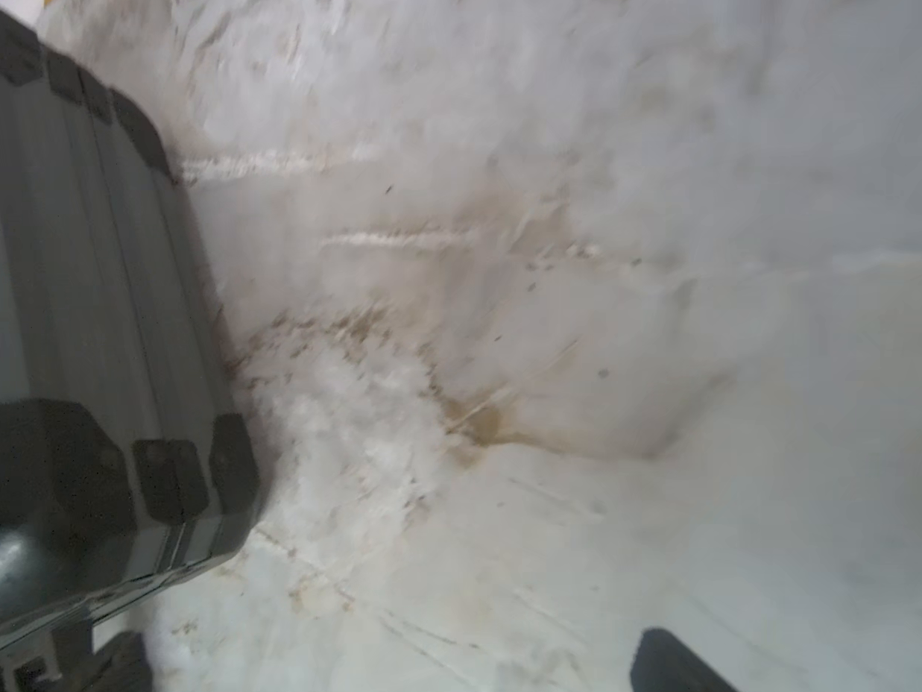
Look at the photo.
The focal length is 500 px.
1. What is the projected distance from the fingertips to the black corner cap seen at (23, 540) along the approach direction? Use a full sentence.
In the gripper's forward direction, the gap from the tips to the black corner cap seen at (23, 540) measures 31 mm.
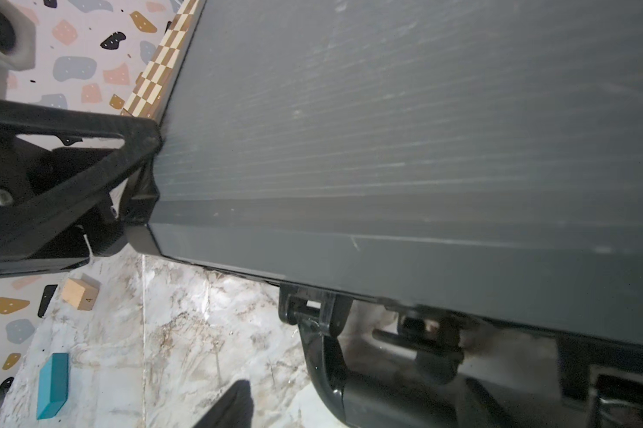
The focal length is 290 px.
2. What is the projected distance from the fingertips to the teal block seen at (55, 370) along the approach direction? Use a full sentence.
In the gripper's forward direction, the gap from the tips to the teal block seen at (55, 370) measures 169 mm.
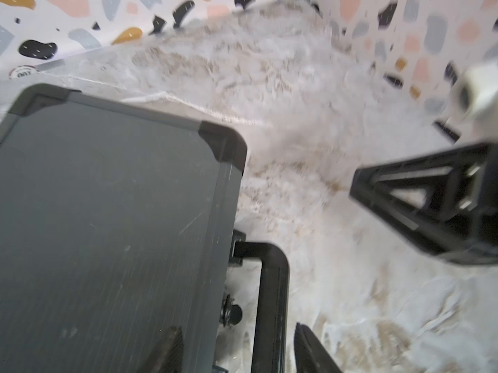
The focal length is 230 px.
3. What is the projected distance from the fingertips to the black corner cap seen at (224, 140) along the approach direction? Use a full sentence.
In the gripper's forward direction, the gap from the tips to the black corner cap seen at (224, 140) measures 160 mm.
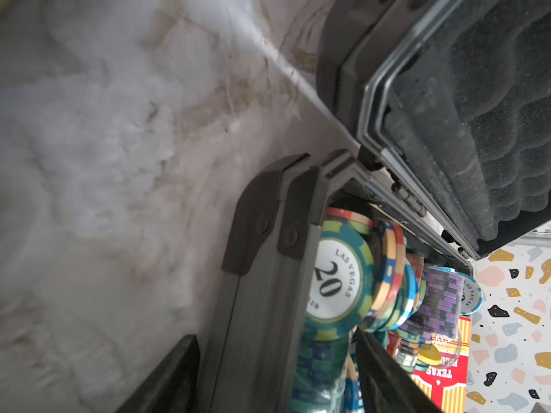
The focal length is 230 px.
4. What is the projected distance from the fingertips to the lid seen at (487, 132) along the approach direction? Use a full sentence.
In the gripper's forward direction, the gap from the tips to the lid seen at (487, 132) measures 55 mm.
